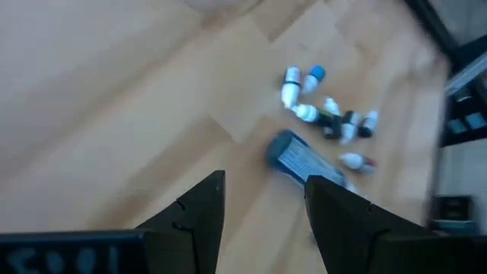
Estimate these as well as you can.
Question: The bottles at (327, 121): nearer than 30 cm to the end effector's fingertips? (yes/no)
Answer: Yes.

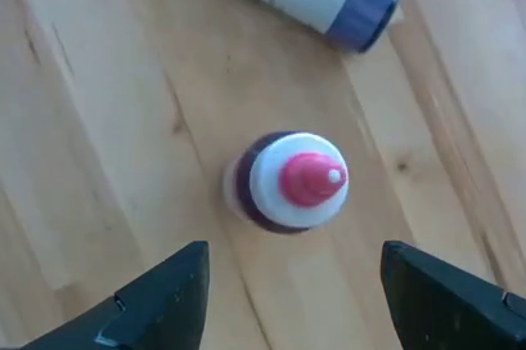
Question: The upright pink-capped bottle at (288, 183): nearer than 1.1 cm to the end effector's fingertips? (yes/no)
Answer: No.

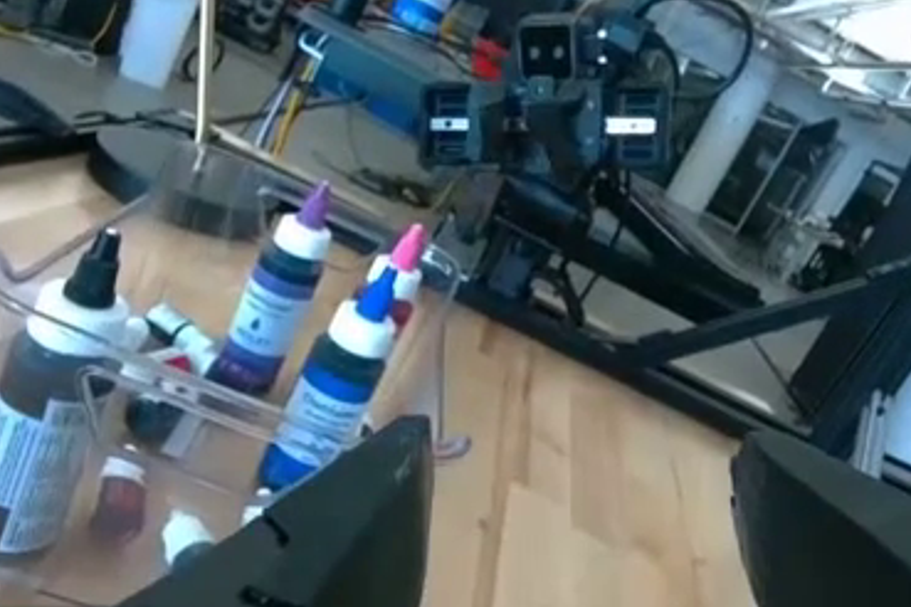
Question: The white cap at (82, 319): nearer than 47 cm to the end effector's fingertips? (yes/no)
Answer: Yes.

